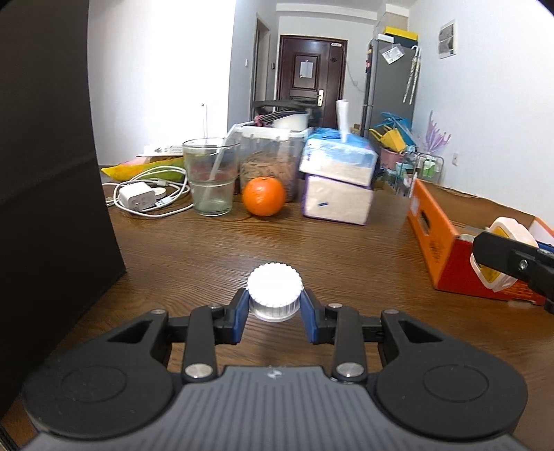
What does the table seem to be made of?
It looks like brown wood or a wood-effect laminate.
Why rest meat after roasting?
Resting lets the juices settle so less runs out when it's cut.
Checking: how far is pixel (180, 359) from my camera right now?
17.0 centimetres
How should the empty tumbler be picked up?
Gently, by its sides
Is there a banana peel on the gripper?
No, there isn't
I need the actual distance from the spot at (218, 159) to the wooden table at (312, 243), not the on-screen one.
17.2 centimetres
